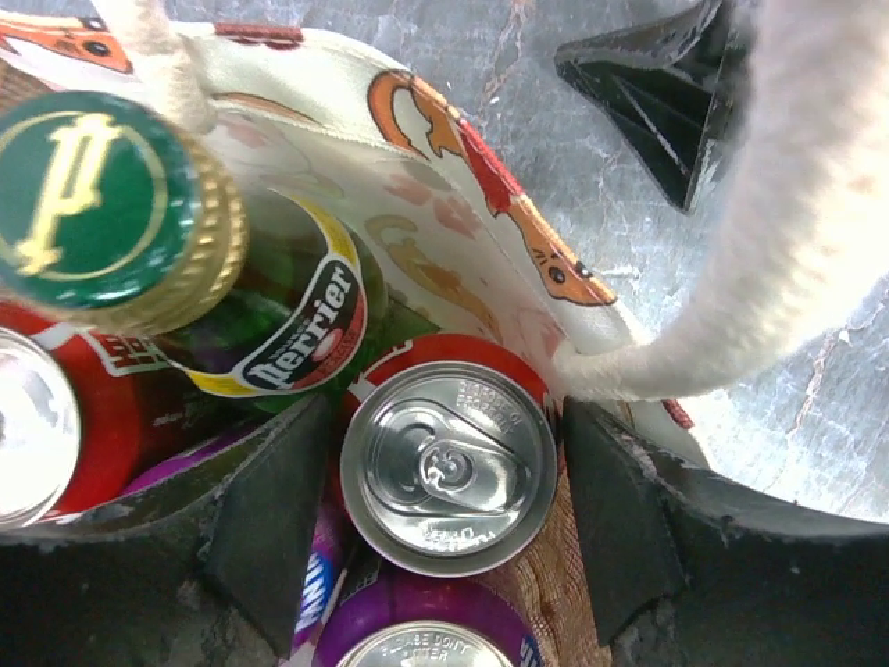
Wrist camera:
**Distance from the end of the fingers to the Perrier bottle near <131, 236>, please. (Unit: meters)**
The gap between the jaw tips and the Perrier bottle near <131, 236> is about 0.101 meters.

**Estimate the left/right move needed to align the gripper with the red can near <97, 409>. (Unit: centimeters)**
Measured left/right from the fingertips, the red can near <97, 409> sits 8.7 centimeters to the left.

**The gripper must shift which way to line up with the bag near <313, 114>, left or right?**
The bag near <313, 114> is positioned to the gripper's left.

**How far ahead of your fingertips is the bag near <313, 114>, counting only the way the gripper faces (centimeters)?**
Looking down the gripper's axis, the fingertips are behind the bag near <313, 114> by 2.9 centimeters.

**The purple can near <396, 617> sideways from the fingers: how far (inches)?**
Seen from the wrist camera, the purple can near <396, 617> is offset from the fingertips by 0.5 inches to the left.

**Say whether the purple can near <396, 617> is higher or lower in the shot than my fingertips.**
In the shot, the purple can near <396, 617> appears lower than the fingertips.

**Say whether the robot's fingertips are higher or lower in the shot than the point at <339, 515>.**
In the shot, the robot's fingertips appear higher than the point at <339, 515>.

